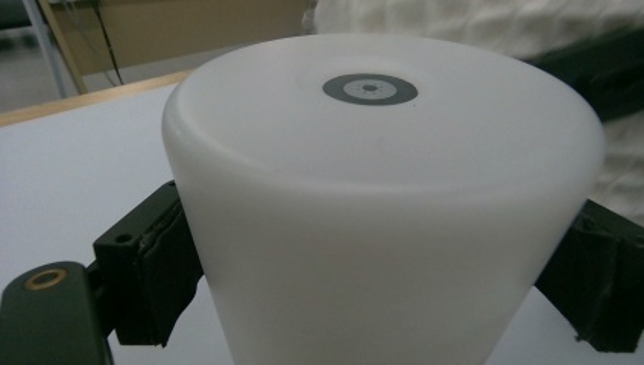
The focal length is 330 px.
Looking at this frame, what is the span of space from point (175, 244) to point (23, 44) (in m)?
3.84

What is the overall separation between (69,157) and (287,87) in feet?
0.95

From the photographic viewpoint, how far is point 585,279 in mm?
71

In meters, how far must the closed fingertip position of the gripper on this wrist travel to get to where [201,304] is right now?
0.11

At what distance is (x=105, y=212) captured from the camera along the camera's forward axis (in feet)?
0.73

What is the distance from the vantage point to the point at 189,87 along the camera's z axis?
0.204ft

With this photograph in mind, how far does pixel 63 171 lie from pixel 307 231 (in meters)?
0.29

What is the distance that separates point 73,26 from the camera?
4.074 feet

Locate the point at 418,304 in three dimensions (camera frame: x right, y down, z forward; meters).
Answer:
(0.015, 0.019, 0.051)

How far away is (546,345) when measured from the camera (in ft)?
0.50

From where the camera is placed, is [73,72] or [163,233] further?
[73,72]

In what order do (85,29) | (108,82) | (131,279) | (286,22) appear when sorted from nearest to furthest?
(131,279)
(85,29)
(108,82)
(286,22)

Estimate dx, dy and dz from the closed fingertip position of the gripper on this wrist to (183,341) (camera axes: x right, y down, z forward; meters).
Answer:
(-0.075, 0.073, 0.043)

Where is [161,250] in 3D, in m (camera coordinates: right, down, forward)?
(-0.034, 0.014, 0.069)

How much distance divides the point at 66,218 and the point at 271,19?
66.07 inches

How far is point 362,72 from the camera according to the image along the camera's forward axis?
68mm

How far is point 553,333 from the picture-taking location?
0.517 ft

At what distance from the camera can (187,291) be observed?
8.0 centimetres

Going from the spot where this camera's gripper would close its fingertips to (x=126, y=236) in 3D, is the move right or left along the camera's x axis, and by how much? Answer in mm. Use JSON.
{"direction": "left", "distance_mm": 50}

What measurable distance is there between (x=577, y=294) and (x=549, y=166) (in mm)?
46

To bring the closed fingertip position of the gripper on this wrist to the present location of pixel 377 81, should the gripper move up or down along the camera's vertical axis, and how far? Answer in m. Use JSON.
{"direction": "up", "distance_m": 0.022}

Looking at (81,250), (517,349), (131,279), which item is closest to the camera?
(131,279)

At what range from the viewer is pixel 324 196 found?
43 mm

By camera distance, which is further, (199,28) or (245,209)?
(199,28)

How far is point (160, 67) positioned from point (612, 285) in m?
1.70

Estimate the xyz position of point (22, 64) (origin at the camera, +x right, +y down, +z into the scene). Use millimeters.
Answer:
(-2196, -864, 2399)

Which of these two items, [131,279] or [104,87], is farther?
[104,87]
